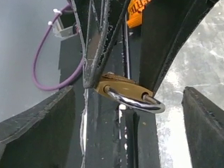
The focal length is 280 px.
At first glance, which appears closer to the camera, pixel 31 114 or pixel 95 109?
pixel 31 114

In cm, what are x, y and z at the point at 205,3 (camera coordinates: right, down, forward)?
(5.7, -4.9, 16.2)

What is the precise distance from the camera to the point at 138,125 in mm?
381

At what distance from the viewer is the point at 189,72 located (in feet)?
1.239

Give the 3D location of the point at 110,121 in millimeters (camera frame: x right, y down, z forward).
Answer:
(-1, 52, 401)

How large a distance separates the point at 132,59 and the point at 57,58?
0.150 meters

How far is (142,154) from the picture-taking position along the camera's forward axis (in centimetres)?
36.1

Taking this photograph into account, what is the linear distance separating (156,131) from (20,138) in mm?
293

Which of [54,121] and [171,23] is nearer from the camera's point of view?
[54,121]

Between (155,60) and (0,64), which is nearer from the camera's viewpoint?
(155,60)

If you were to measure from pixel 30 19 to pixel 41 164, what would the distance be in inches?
22.11

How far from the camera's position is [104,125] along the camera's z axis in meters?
0.402

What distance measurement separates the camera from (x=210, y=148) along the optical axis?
0.095m

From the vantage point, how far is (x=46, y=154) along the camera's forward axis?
11.0cm

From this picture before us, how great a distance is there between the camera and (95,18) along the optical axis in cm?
17.1

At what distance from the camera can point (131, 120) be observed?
15.34 inches

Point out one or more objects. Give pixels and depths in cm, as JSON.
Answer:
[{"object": "padlock", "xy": [119, 89], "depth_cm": 17.4}]
